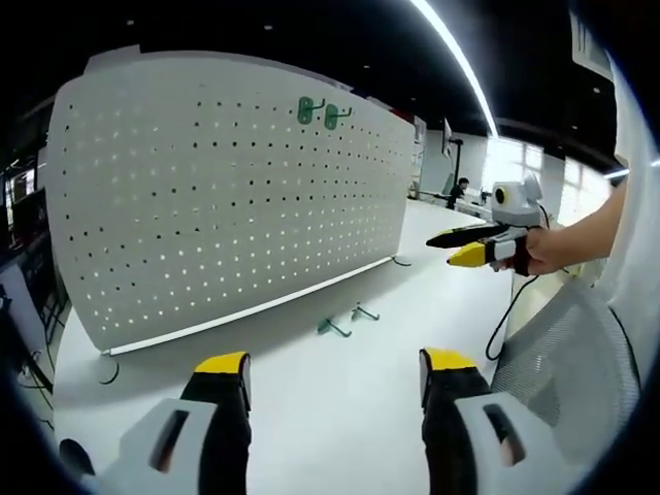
Q1. What's the camera's distance to the upright white pegboard seen at (227, 196)?
A1. 24.6 centimeters

Q2. Along the camera's optical axis, how much farther is the surface at (388, 336) than the surface at (385, 402)?
A2. 11.1 centimeters

Q3. How much distance separates the camera from the white bench seen at (309, 413)?
A3. 18.8 centimeters

Q4. Estimate how far from the lens the surface at (196, 243) is.
A4. 23.7 centimeters

Q5. I'd like the distance from the camera to the surface at (502, 343).
A5. 28.2 centimeters

Q6. Depth reading at the surface at (481, 179)?
A6. 427.9 centimeters

